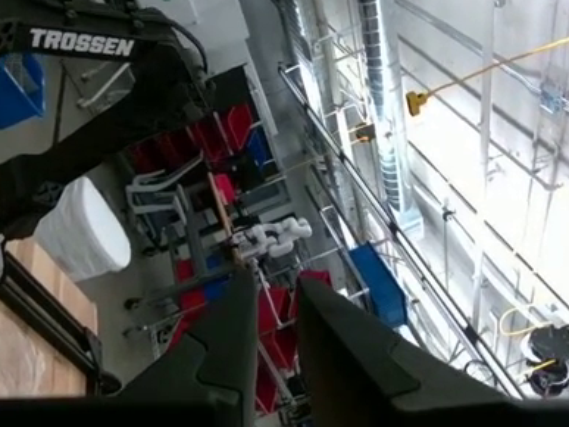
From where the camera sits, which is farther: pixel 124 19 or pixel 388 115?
pixel 388 115

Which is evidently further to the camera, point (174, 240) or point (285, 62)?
point (285, 62)

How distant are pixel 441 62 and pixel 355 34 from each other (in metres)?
1.135

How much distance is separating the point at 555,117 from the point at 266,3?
311.7 cm

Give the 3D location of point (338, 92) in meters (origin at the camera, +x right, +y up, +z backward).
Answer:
(0.576, 1.329, -5.279)

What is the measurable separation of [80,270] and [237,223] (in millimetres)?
2409

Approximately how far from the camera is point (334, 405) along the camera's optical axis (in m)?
0.077

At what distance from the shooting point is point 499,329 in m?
4.577

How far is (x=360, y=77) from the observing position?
500.3 cm

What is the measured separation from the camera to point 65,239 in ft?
6.149

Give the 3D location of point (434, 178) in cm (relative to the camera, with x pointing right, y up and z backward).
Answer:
(143.8, 33.7, -479.8)

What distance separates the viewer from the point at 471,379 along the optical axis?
65mm

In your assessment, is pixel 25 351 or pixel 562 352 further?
pixel 562 352

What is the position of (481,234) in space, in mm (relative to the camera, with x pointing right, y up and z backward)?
(1715, -187, -4386)

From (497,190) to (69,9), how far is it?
4.031 m

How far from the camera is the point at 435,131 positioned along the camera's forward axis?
4.439 meters

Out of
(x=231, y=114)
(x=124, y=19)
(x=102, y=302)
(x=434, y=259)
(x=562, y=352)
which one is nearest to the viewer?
(x=124, y=19)

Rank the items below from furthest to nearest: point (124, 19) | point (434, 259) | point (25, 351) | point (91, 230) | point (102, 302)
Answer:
point (434, 259) → point (102, 302) → point (91, 230) → point (25, 351) → point (124, 19)

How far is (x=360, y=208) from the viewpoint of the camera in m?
5.452

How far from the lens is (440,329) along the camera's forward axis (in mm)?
4721

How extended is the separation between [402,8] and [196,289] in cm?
293.7

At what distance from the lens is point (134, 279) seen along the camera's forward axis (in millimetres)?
3887

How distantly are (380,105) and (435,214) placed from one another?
4.124 feet
